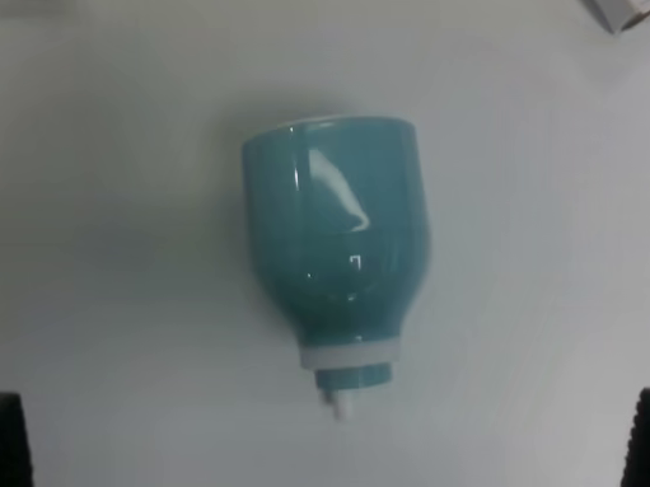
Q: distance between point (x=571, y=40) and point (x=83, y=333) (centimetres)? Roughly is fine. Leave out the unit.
24
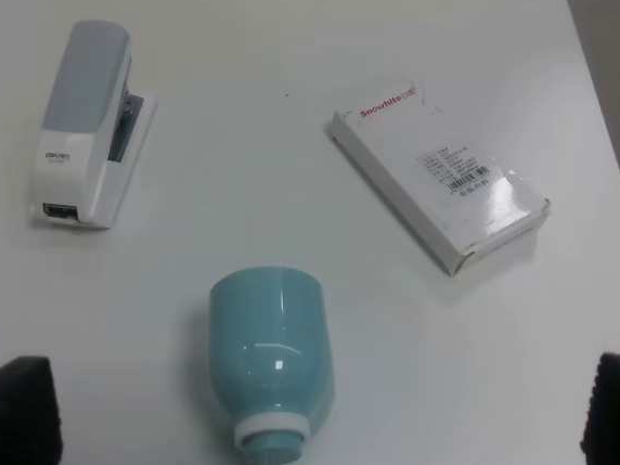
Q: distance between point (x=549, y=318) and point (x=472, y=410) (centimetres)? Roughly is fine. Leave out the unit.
8
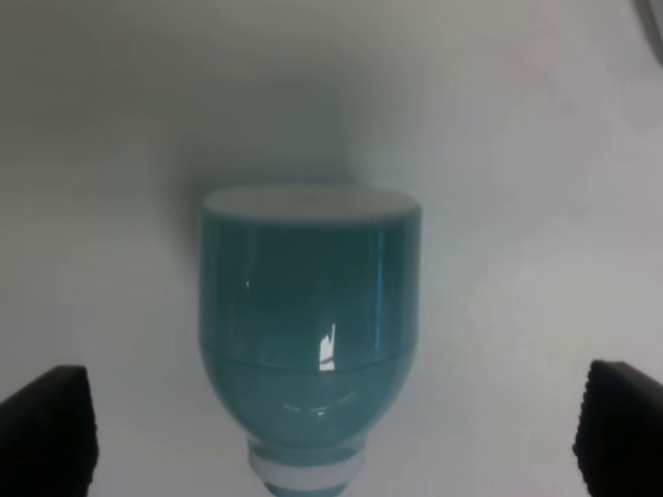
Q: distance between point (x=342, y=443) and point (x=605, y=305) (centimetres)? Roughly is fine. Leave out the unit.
12
